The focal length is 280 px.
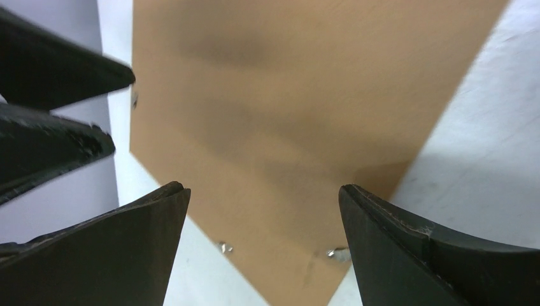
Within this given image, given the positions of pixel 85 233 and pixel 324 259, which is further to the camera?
pixel 324 259

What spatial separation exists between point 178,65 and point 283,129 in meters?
0.130

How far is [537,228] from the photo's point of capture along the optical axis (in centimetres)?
11.1

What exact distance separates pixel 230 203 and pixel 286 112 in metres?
0.106

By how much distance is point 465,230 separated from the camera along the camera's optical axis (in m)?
0.128

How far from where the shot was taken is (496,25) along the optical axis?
0.105 m

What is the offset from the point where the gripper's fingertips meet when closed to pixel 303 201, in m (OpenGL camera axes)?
(0.027, -0.015, -0.039)

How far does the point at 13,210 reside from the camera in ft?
1.281

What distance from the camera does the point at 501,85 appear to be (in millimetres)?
108

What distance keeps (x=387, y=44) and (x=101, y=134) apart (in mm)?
136

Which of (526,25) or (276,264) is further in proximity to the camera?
(276,264)

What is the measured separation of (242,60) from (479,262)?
18.0 centimetres

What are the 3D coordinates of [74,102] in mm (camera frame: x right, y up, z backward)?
(-125, 32, -176)

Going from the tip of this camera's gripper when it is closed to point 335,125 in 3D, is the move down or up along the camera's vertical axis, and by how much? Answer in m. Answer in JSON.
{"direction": "up", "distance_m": 0.034}

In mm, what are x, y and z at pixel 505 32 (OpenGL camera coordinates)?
(90, 46, -104)

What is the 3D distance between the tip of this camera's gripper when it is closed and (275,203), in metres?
0.061

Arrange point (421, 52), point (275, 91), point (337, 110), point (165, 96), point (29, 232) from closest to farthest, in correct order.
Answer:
point (421, 52) → point (337, 110) → point (275, 91) → point (165, 96) → point (29, 232)

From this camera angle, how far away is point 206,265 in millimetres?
299

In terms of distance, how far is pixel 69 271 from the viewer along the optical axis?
6.1cm

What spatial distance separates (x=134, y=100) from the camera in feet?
1.084

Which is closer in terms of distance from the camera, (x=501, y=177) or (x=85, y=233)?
(x=85, y=233)

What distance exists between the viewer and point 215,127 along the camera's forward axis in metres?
0.236

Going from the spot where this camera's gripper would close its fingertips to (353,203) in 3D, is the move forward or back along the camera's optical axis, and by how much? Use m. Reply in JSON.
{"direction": "back", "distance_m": 0.023}

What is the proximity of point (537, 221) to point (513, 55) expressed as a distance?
0.219 feet

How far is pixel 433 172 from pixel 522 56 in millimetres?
56

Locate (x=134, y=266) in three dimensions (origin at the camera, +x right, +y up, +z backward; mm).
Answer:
(-44, -38, -91)

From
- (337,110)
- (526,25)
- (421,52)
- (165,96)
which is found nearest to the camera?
(526,25)
